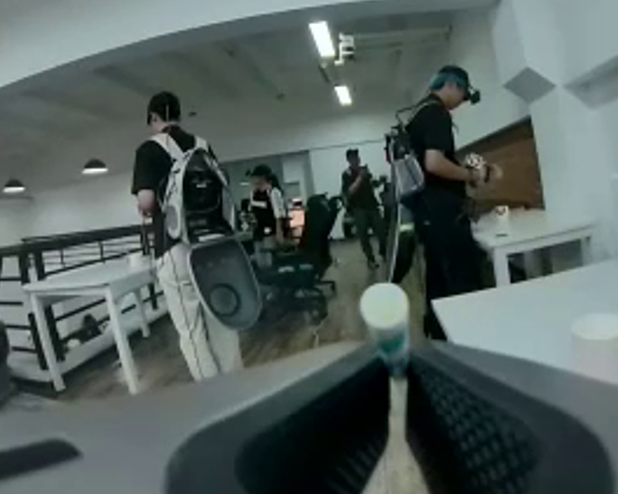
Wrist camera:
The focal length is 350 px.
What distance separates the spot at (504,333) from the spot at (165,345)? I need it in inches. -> 119.9
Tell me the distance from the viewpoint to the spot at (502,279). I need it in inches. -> 56.9
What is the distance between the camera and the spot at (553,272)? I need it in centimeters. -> 196.3
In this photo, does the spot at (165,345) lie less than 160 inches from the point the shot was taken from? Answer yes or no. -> Yes
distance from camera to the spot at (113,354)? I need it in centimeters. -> 302.3
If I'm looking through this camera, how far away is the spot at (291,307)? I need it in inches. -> 143.8
